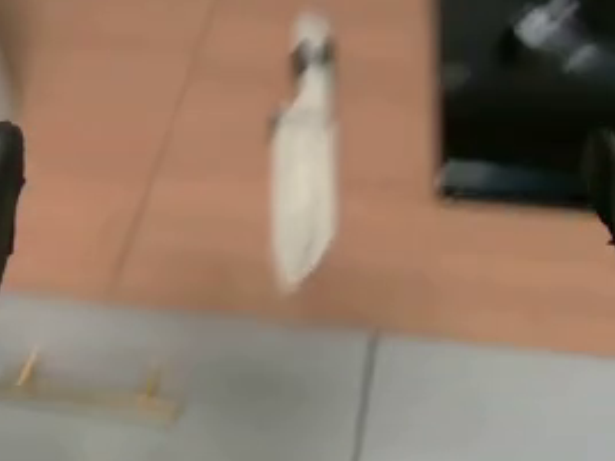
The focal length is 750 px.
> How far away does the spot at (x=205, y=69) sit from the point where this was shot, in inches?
23.1 in
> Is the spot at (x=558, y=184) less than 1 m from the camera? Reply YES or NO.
YES
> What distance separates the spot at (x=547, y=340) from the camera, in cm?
44.7 cm
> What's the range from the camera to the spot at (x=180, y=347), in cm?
43.1 cm
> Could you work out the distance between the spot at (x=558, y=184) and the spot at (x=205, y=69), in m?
0.276 m
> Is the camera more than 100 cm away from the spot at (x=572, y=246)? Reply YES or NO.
NO
